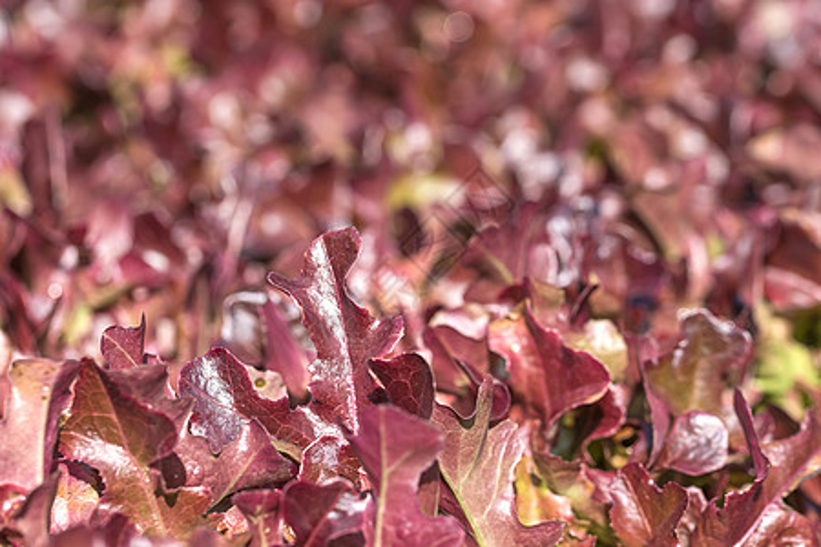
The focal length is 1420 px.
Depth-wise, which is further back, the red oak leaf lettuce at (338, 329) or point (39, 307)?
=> point (39, 307)
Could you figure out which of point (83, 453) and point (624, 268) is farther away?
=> point (624, 268)
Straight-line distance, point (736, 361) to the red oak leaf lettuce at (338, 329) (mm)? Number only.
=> 198
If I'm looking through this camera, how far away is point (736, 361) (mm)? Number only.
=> 655
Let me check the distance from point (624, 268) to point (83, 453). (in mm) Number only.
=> 309
